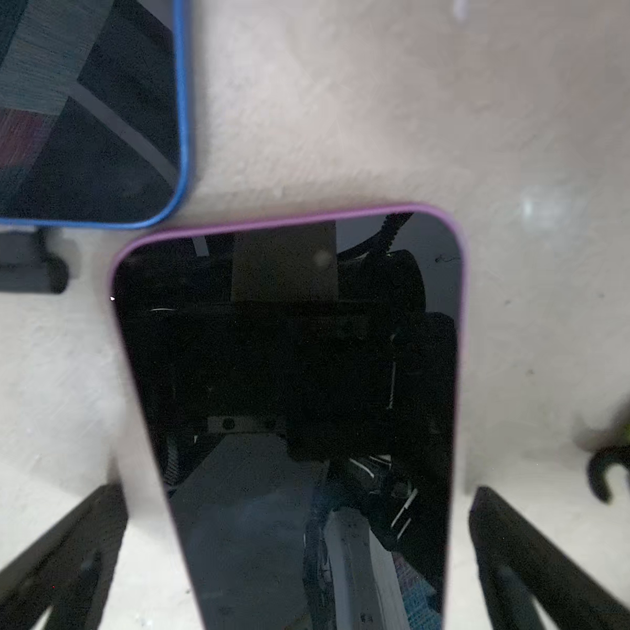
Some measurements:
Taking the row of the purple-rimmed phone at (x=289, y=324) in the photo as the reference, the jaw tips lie below it.
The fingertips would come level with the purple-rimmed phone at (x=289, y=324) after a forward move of 0.3 in.
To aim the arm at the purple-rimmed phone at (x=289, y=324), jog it 0.1 in to the left and 1.9 in up.
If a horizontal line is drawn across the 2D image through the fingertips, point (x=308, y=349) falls above it.
